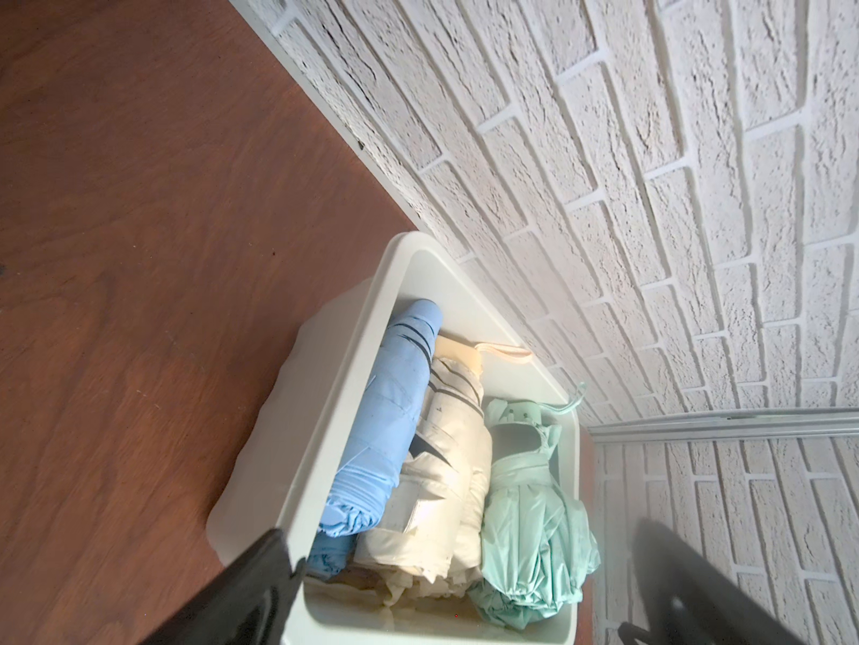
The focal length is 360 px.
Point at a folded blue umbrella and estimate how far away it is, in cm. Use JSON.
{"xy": [386, 425], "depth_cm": 19.7}
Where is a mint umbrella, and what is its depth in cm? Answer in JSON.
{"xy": [530, 530], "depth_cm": 29.9}
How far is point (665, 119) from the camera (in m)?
0.365
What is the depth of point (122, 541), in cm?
20.6
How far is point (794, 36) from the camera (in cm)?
30.1
